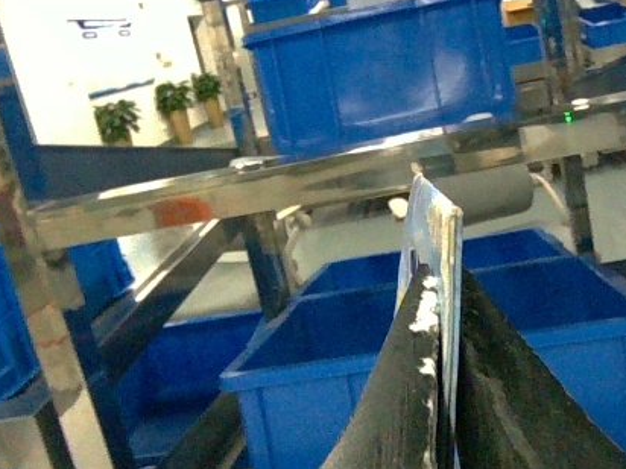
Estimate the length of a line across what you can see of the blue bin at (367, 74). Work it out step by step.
True span ≈ 32.4 cm
Edge pixels: (263, 97), (505, 44)
Apparent span = √((505 - 263)² + (97 - 44)²) = 248 px
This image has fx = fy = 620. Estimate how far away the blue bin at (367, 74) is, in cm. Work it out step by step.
Distance = focal length × true span / apparent span = 620 × 32.4 / 248 = 81.0 cm
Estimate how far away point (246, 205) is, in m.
0.54
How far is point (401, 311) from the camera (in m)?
0.08
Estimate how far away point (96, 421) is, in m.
0.60
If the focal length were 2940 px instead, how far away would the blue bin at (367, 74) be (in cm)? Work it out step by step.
Distance = focal length × true span / apparent span = 2940 × 32.4 / 248 = 384.1 cm
